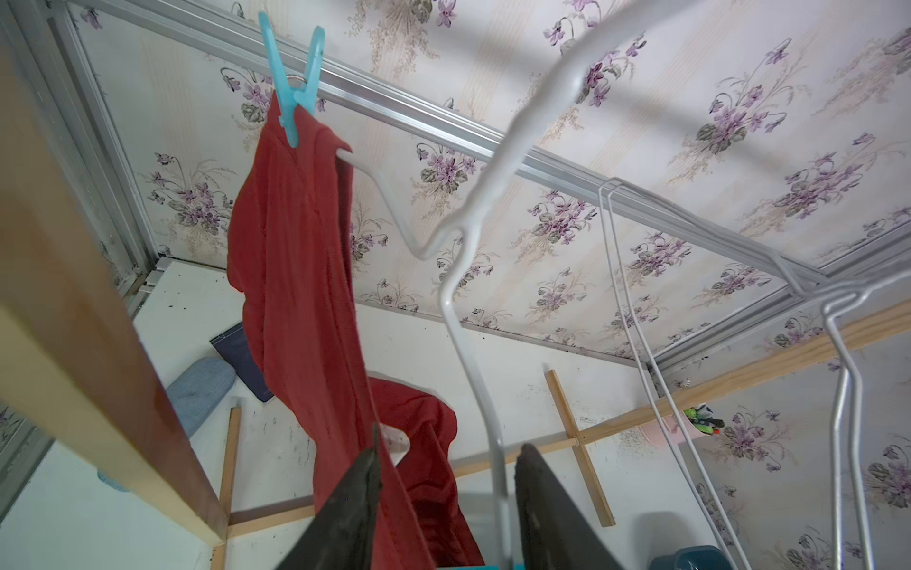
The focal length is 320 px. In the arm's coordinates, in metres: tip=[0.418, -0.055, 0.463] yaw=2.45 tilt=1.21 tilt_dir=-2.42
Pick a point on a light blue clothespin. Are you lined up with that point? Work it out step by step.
Light blue clothespin: at (292, 98)
Spot straight below the gripper: (318, 549)
Offset right in the image ≈ -0.091 m
Offset up in the image ≈ 0.155 m
Image right, in the arm's axes = (cos(yaw), sin(yaw)) = (cos(2.45), sin(2.45)) = (-0.770, 0.638)
Image up, in the arm's axes = (-sin(yaw), cos(yaw)) = (-0.638, -0.770)
Move = offset right * image right + offset up * image up = -0.091 * (-0.770, 0.638) + 0.155 * (-0.638, -0.770) = (-0.029, -0.177) m
New position = tip + move = (0.418, -0.055) + (-0.029, -0.177) = (0.389, -0.232) m
Length of the move = sqrt((-0.029)^2 + (-0.177)^2) = 0.179 m
Lined up (within 0.02 m)? 0.179 >= 0.02, so no
